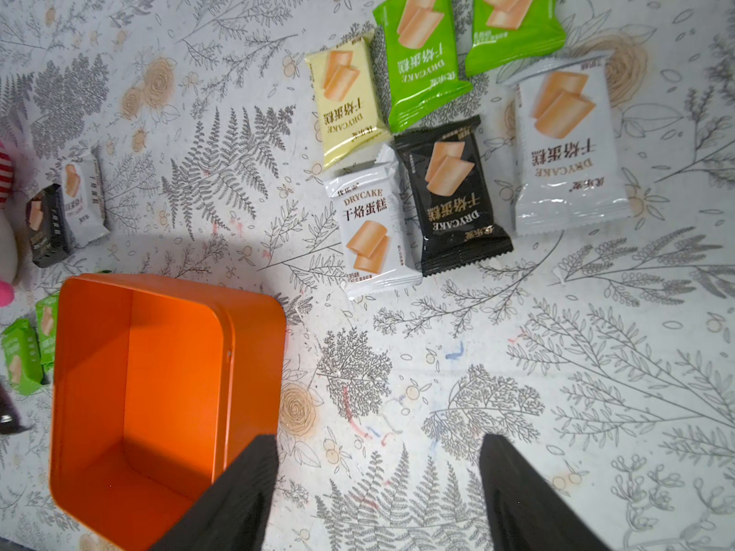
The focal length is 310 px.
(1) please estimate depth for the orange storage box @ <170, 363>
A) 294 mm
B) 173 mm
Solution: A
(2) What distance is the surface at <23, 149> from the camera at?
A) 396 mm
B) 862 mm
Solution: A
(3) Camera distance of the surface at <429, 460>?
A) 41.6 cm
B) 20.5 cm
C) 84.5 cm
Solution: B
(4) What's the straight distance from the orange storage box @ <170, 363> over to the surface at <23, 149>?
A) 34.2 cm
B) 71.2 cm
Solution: A
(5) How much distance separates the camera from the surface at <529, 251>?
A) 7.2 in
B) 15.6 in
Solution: A
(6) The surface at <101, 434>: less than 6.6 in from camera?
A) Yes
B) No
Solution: B
